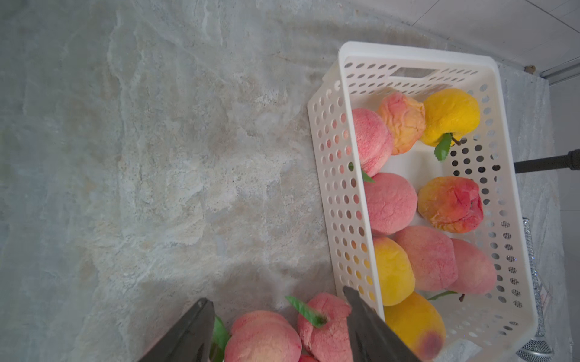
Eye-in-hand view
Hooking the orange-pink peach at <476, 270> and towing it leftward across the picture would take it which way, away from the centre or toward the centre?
toward the centre
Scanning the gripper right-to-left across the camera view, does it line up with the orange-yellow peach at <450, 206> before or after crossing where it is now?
before
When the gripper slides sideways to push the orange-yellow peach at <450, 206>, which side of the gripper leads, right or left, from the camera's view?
right
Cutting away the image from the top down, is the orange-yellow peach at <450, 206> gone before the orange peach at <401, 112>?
no
